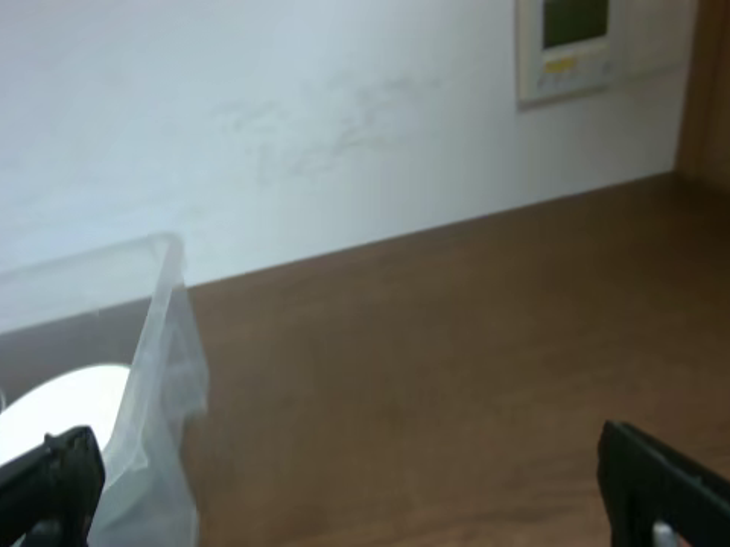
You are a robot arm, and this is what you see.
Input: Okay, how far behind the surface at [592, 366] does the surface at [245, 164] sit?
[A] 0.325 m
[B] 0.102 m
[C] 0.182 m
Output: C
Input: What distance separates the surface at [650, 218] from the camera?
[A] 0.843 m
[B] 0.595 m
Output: B
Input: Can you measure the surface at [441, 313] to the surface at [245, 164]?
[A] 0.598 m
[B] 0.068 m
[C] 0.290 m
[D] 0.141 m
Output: C
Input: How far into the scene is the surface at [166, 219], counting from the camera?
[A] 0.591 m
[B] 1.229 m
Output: A
